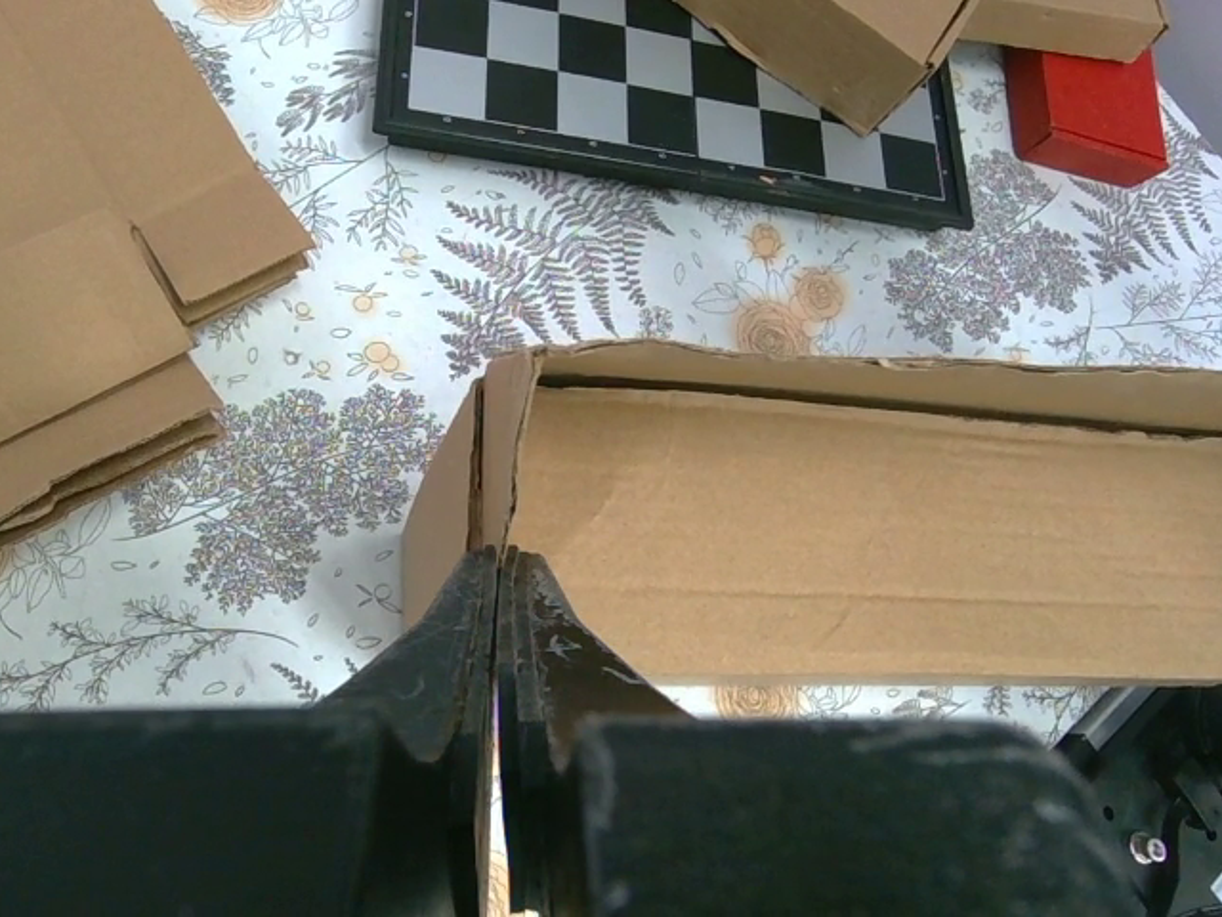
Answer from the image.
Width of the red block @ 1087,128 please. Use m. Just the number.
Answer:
0.089
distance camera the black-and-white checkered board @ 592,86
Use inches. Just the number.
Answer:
15.8
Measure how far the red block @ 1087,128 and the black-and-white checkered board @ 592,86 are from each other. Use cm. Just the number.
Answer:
30.0
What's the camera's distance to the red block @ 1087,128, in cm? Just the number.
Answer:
46.9
